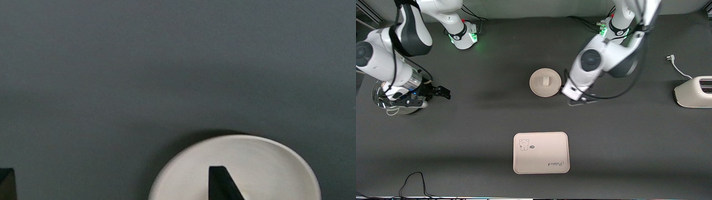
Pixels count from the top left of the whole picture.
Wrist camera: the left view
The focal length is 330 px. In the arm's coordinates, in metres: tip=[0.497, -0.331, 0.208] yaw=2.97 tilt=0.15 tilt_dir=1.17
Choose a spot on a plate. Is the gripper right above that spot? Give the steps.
Plate: pixel (276, 175)
Going straight down, the gripper lands at: (131, 73)
Error right in the image ≈ 0.175 m
Error up in the image ≈ -0.131 m
Image right, in the arm's axes = (cos(yaw), sin(yaw)) = (cos(2.97), sin(2.97)) = (-0.985, 0.171)
Image up, in the arm's axes = (-sin(yaw), cos(yaw)) = (-0.171, -0.985)
Move = error right * image right + error up * image up = 0.175 * (-0.985, 0.171) + (-0.131) * (-0.171, -0.985) = (-0.150, 0.159) m
Target = tip + move = (0.497, -0.331) + (-0.150, 0.159) = (0.347, -0.172) m
Distance to move = sqrt((-0.150)^2 + 0.159^2) = 0.219 m
Lined up (within 0.02 m)? 0.219 >= 0.02, so no
